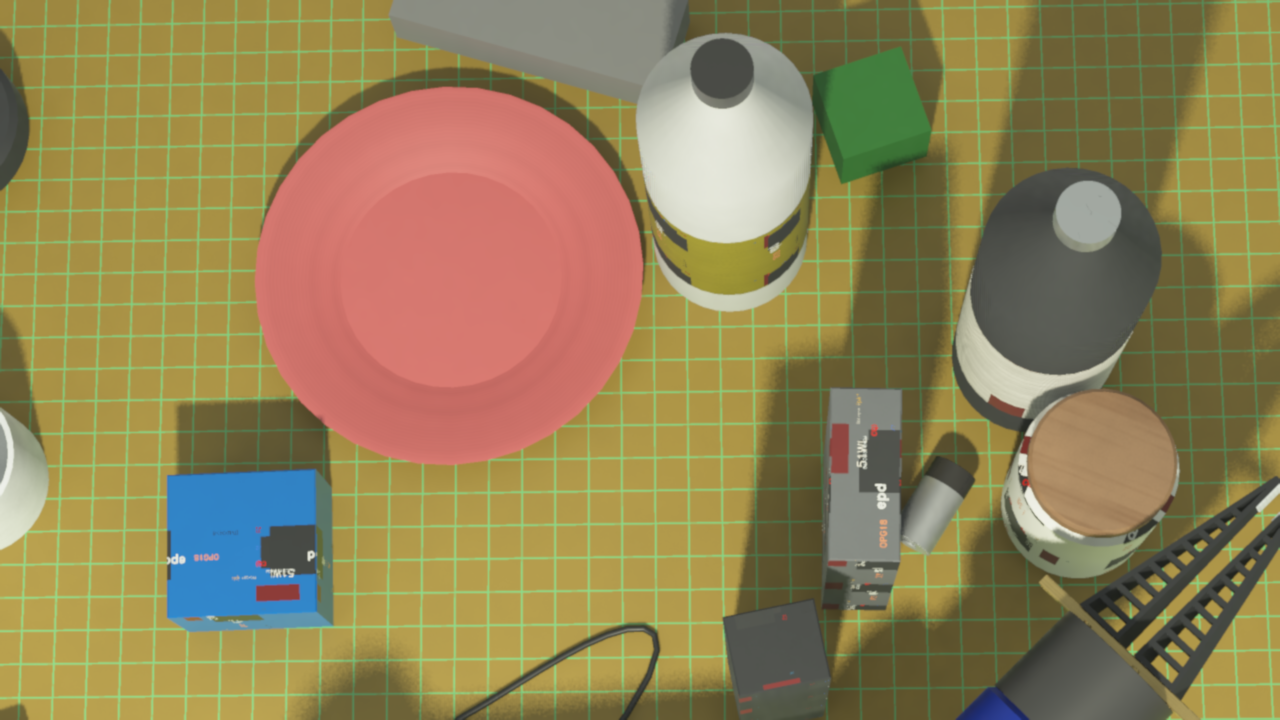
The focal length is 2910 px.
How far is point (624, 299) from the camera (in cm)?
165.2
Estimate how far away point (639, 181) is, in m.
1.68
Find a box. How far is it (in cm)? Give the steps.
Pixel: (778, 662)
Endpoints: (730, 675), (825, 655)
Apparent size = √((825 − 730)² + (675 − 655)²) = 97 px
True size ≈ 4.7 cm
Distance = focal length × true size ÷ apparent size = 2910 × 4.7 ÷ 97 = 141.0 cm
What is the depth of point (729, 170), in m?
1.42
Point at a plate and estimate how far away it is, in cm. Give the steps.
Pixel: (448, 275)
Endpoints: (275, 362), (622, 189)
Apparent size = √((622 − 275)² + (362 − 189)²) = 388 px
True size ≈ 22.0 cm
Distance = focal length × true size ÷ apparent size = 2910 × 22.0 ÷ 388 = 165.0 cm
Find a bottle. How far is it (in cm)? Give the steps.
Pixel: (727, 169)
Endpoints: (643, 172), (810, 172)
Apparent size = 810 − 643 = 167 px
True size ≈ 8.5 cm
Distance = focal length × true size ÷ apparent size = 2910 × 8.5 ÷ 167 = 148.1 cm
